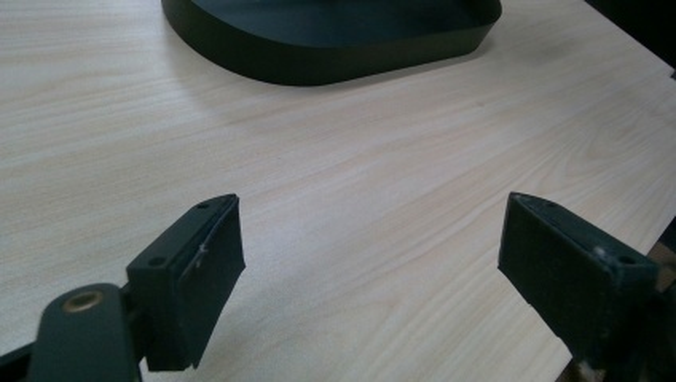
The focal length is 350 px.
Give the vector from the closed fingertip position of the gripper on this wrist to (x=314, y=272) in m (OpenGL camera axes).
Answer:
(-0.020, -0.029, -0.040)

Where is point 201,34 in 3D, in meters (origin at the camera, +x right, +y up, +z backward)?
(-0.077, 0.088, -0.193)

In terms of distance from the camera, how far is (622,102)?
35.0 cm

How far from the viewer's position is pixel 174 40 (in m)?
0.204

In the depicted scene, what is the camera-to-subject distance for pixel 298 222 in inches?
6.48

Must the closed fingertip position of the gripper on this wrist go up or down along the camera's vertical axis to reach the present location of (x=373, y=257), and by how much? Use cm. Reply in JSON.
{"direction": "down", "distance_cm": 2.4}

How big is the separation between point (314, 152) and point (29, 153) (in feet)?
0.413

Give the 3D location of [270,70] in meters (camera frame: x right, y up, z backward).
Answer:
(-0.040, 0.070, -0.201)

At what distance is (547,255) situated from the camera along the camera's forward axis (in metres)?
0.078

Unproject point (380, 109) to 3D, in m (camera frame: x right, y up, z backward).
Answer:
(0.027, 0.054, -0.227)

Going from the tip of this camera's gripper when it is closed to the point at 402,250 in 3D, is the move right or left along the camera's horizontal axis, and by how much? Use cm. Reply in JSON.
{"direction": "right", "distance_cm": 2.2}

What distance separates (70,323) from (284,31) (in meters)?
0.228

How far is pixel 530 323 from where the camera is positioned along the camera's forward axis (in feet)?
0.562

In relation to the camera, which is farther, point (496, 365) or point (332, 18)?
point (332, 18)

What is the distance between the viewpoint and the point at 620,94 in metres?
0.361

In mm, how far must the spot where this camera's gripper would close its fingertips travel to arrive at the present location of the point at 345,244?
55

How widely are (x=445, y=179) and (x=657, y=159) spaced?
0.241 m

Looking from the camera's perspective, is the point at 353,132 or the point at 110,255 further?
the point at 353,132

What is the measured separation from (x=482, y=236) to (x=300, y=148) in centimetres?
11.2

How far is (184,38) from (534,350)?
0.252m

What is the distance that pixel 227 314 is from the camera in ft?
0.439

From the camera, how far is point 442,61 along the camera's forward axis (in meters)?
0.284

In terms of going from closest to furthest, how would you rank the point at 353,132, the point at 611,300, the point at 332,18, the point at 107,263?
the point at 611,300 → the point at 107,263 → the point at 353,132 → the point at 332,18

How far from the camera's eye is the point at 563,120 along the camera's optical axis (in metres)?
0.294

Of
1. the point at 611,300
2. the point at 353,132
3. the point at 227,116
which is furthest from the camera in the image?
the point at 353,132

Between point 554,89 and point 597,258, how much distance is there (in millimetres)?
314

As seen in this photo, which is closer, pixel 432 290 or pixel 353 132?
pixel 432 290
